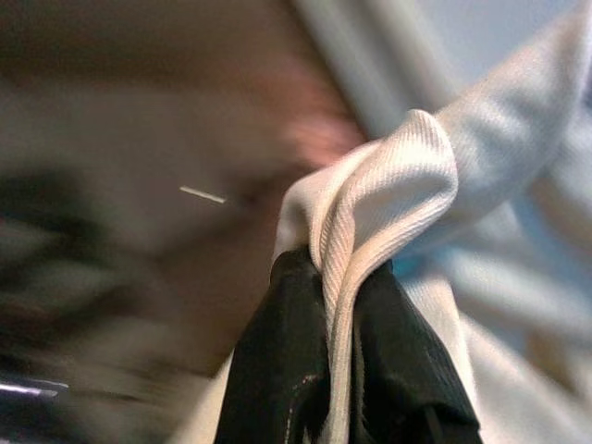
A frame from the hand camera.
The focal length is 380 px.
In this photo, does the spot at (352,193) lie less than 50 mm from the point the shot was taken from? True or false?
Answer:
false
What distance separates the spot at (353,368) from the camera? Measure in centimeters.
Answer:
7 cm
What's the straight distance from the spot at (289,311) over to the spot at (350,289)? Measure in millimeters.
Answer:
12 mm
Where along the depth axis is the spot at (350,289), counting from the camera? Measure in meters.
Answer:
0.07 m
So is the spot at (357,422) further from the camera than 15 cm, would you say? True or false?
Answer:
false
